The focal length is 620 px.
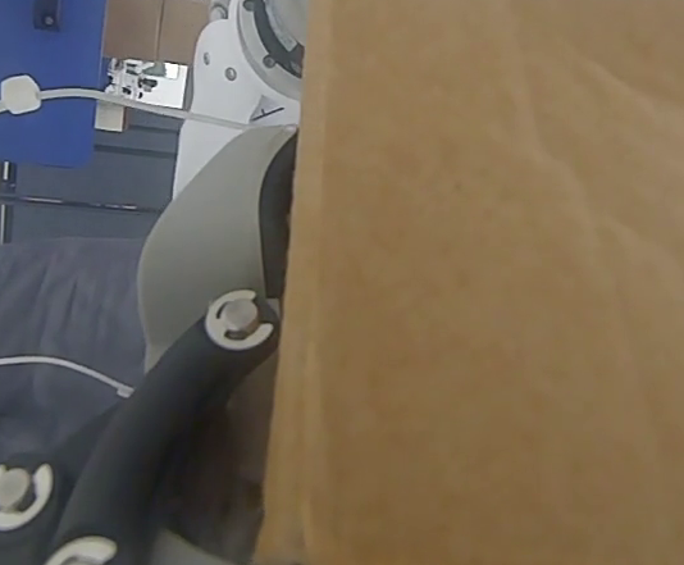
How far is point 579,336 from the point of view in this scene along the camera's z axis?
6.7cm

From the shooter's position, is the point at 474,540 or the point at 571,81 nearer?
the point at 474,540

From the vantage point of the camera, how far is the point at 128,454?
0.073 m

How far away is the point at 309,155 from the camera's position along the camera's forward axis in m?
0.073

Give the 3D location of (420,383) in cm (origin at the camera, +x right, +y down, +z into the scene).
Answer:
(0.8, 1.0, 6.4)

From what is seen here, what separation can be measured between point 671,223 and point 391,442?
42 millimetres

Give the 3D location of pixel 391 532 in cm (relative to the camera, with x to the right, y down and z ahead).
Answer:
(0.4, 2.2, 5.9)

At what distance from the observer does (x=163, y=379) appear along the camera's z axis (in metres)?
0.079

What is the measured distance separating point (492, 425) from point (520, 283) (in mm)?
16

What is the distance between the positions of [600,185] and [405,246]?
0.085 feet

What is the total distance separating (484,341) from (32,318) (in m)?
0.816

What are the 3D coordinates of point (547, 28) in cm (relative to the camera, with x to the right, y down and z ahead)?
(2.9, -3.6, 8.3)

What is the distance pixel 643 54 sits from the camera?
0.271 ft

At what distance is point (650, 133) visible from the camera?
77 mm

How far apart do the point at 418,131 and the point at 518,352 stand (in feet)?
0.095

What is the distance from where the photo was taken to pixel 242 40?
0.262 metres

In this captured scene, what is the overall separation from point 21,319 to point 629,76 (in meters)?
0.824

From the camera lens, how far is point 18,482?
0.074m

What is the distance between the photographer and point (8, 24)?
20.69 inches
